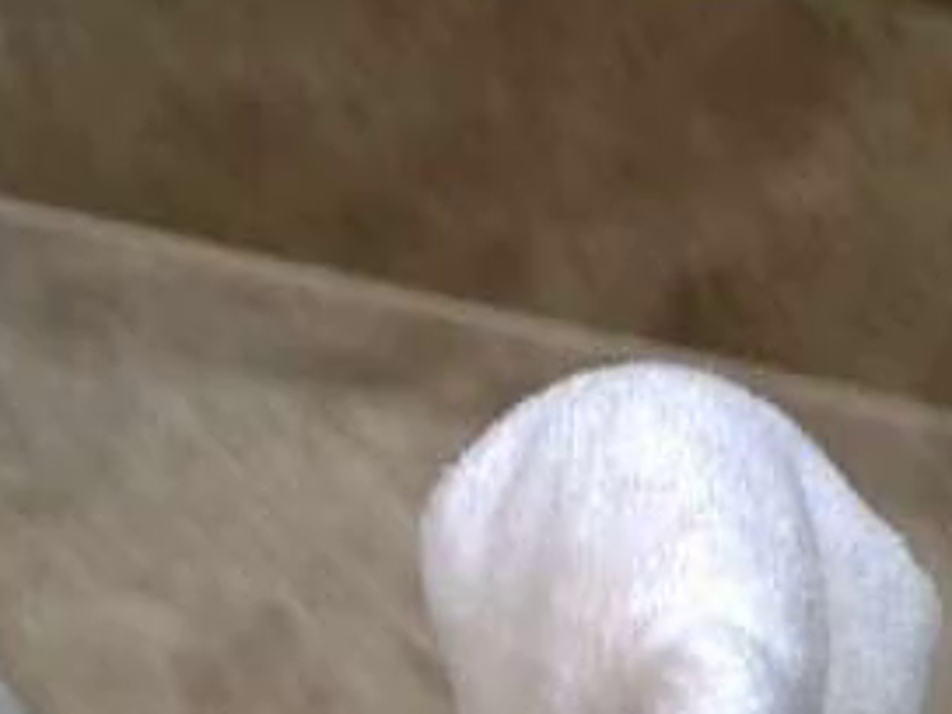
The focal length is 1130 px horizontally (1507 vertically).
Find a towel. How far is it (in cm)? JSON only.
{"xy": [684, 624], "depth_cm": 19.9}
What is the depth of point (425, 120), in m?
0.383
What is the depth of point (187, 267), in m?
0.418
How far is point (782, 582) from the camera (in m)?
0.208
